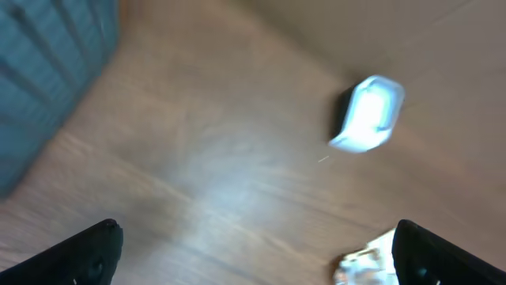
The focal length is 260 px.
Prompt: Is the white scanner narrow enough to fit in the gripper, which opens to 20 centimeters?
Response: Yes

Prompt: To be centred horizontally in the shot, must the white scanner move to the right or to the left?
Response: Left

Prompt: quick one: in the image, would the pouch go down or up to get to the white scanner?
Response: Up

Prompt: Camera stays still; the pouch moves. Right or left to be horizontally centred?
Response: Left

